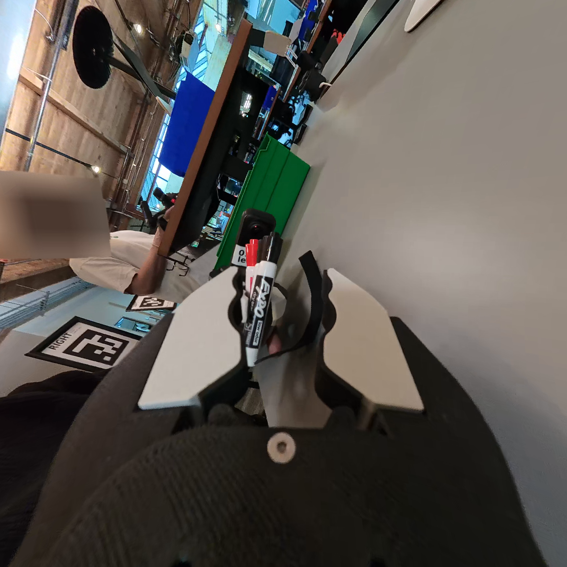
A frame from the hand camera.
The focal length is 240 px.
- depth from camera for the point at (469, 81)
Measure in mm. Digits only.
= 168
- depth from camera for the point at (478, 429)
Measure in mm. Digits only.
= 58
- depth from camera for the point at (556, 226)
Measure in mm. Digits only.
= 97
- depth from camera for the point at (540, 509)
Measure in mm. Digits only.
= 76
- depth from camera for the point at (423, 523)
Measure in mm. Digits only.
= 41
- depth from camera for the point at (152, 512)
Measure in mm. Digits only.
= 41
